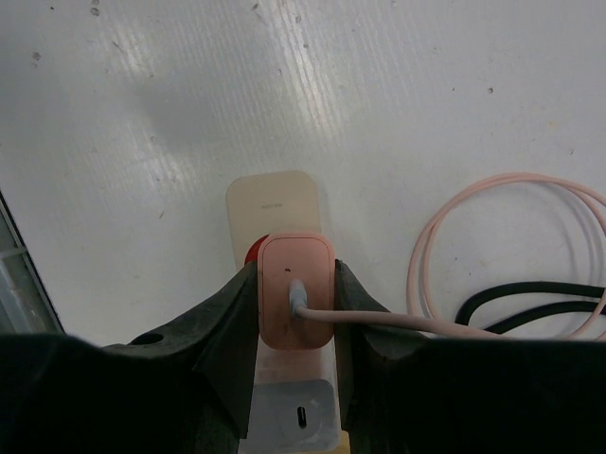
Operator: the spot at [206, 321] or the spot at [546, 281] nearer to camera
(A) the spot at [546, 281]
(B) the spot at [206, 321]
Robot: (B)
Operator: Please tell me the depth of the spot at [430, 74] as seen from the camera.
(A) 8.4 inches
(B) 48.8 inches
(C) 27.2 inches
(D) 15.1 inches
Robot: (A)
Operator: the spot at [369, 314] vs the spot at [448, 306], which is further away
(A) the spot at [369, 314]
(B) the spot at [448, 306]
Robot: (B)
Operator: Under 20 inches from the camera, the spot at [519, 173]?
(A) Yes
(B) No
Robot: (A)
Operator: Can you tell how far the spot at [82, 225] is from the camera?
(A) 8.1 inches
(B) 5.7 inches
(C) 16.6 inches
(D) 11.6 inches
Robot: (A)
